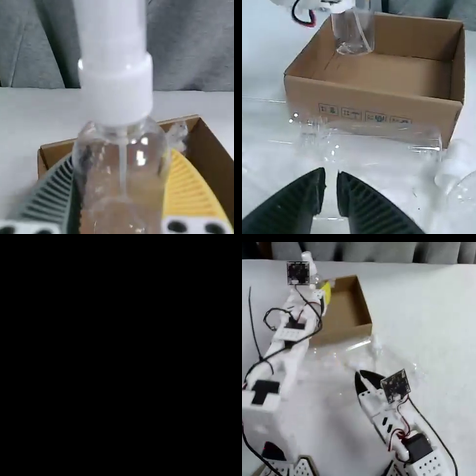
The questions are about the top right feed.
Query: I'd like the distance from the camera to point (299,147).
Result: 0.277 m
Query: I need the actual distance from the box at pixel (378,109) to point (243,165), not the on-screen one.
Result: 0.137 m
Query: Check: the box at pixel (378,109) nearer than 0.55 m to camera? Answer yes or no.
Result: yes
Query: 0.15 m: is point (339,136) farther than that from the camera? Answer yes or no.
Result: yes
